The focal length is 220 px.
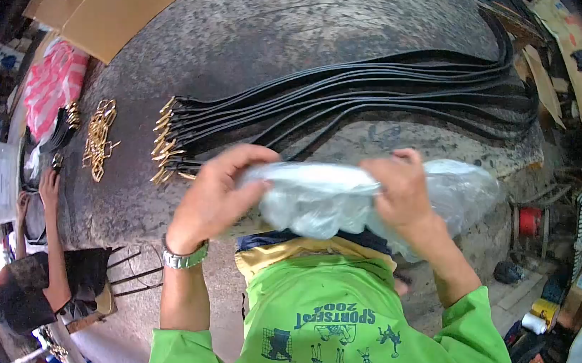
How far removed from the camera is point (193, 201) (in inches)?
8.34

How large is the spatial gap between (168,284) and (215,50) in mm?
428

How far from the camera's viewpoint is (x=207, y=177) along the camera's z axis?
21.7cm

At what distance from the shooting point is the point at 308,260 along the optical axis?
434 millimetres

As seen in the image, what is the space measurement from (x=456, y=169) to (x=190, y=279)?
0.419 meters

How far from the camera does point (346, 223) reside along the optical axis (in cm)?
29.7

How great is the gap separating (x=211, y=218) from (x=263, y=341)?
0.600ft

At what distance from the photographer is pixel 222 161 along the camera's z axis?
228 mm

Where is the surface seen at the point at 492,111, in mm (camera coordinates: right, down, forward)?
(429, -158, 299)

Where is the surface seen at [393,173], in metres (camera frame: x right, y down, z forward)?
(0.124, -0.011, 0.247)

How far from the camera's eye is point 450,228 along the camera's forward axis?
31.3 centimetres

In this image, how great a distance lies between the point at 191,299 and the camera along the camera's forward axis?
241mm

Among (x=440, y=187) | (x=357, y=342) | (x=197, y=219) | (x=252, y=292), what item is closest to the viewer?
(x=197, y=219)

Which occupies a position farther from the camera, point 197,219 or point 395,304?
point 395,304

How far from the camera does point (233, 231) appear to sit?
36.6 centimetres

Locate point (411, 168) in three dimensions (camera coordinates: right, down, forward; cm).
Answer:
(15.6, -1.9, 25.4)

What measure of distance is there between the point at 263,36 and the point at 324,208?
1.132 feet

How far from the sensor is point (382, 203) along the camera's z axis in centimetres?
26.0

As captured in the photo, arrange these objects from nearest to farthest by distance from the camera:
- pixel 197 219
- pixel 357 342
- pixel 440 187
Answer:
pixel 197 219 → pixel 357 342 → pixel 440 187

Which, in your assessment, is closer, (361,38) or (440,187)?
(440,187)

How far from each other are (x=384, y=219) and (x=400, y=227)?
24 millimetres

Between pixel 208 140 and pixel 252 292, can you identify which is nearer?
pixel 208 140

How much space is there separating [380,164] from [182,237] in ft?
0.814
